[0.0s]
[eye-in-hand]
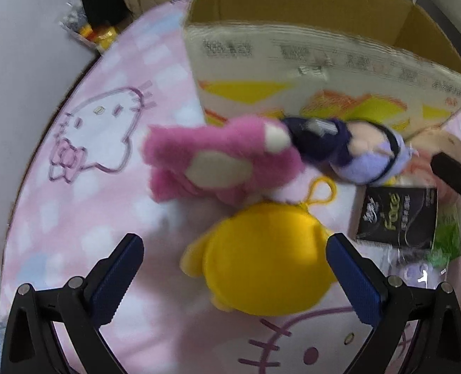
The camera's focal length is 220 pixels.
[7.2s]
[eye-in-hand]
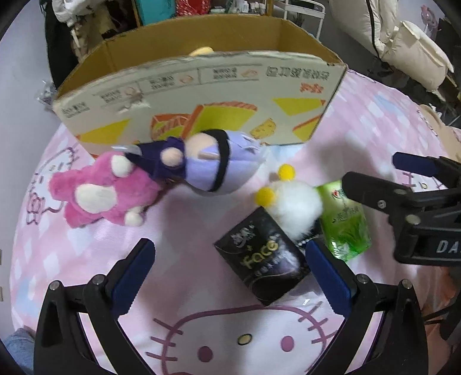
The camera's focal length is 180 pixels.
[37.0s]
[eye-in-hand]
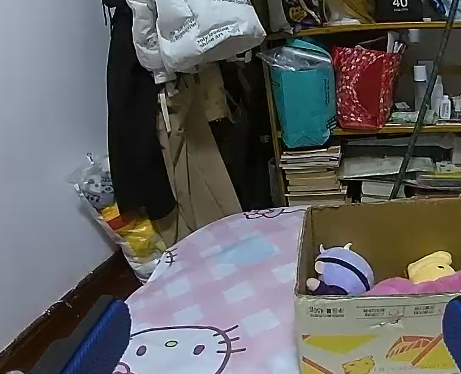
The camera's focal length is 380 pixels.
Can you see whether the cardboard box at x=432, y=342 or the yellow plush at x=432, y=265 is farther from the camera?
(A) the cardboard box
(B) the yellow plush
(B)
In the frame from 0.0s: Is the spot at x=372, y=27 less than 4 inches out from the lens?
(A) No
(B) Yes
(A)
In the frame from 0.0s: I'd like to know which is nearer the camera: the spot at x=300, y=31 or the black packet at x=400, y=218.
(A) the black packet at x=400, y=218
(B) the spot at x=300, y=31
(B)
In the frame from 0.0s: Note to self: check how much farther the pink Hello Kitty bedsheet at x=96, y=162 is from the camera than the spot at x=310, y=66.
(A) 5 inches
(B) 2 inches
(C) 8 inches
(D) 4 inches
(D)
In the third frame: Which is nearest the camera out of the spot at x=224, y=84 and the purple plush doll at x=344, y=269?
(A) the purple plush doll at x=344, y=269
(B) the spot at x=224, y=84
(A)
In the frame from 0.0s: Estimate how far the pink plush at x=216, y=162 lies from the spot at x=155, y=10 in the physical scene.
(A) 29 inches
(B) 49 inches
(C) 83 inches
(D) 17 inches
(D)
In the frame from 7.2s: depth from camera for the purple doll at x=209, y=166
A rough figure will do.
5 inches.
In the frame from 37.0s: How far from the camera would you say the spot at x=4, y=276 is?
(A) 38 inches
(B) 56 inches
(A)
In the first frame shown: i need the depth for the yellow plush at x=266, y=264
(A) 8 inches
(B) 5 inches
(B)
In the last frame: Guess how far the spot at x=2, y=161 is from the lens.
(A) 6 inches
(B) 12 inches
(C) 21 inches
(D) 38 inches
(D)
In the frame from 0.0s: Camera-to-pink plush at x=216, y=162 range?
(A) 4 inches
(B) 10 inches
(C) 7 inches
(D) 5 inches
(D)
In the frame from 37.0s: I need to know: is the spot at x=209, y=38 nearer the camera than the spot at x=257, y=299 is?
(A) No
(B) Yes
(A)
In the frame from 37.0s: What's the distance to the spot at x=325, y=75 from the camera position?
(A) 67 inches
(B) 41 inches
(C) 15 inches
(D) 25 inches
(B)
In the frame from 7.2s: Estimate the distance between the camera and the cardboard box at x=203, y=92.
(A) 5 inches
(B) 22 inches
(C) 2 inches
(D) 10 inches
(A)
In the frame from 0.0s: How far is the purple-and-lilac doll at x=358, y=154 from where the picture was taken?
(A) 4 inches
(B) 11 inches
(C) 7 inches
(A)
